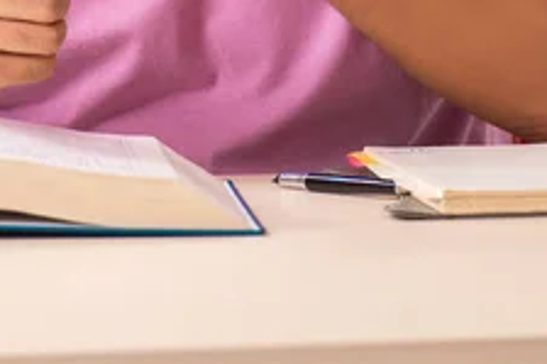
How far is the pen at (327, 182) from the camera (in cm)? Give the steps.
Opposite edges: (274, 183), (393, 183)
Real size across the view ≈ 6.5 cm
Size in pixels = 393 - 274 = 119 px
Focal length ≈ 3220 px
Distance from the camera = focal length * real size / size in pixels = 3220 * 6.5 / 119 = 175.9 cm
